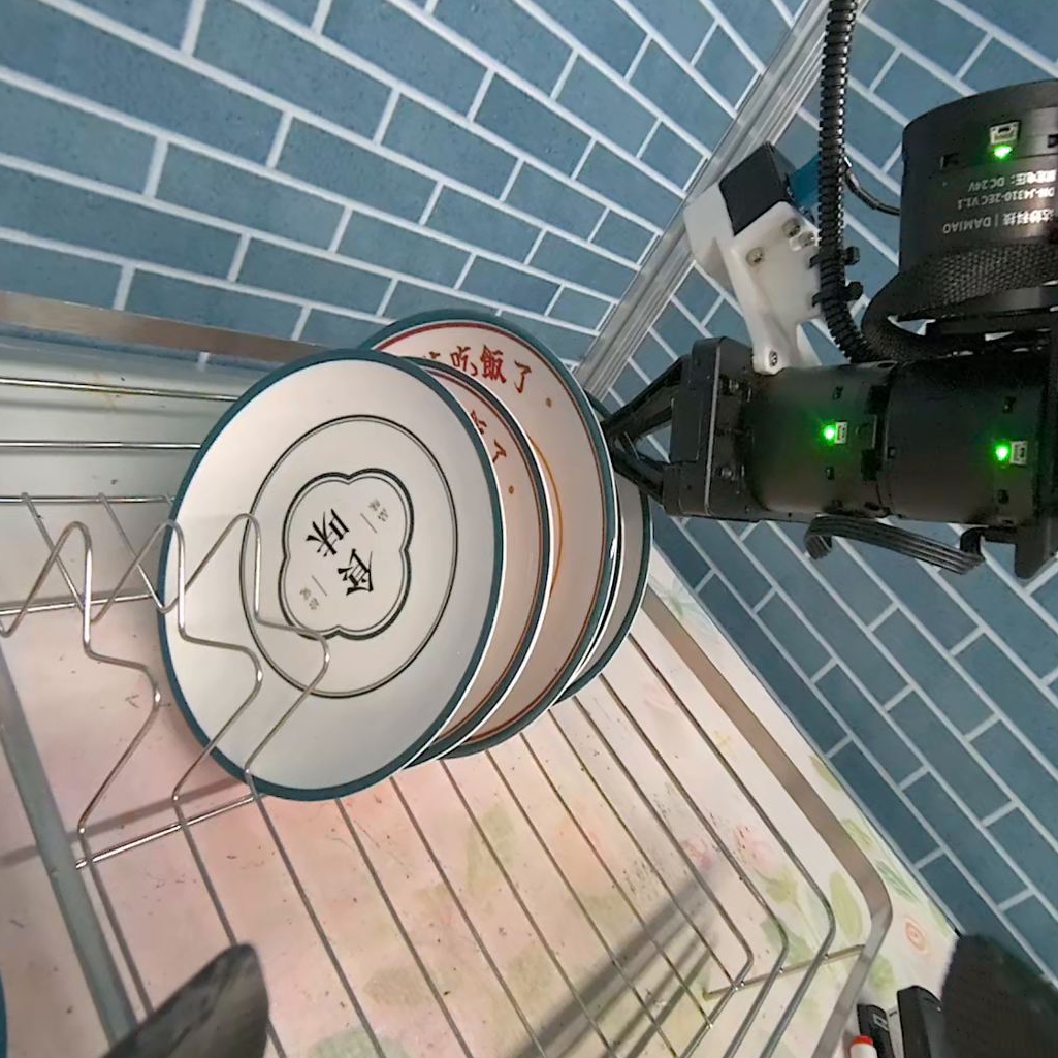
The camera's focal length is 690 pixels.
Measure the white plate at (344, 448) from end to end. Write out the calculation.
Real size ~ 18.1 cm
Opposite edges: (328, 796), (337, 351)
Apparent size = sqrt((337 - 328)**2 + (796 - 351)**2) = 445 px
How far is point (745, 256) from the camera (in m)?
0.28
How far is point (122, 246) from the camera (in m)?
0.44
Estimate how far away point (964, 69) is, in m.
0.60
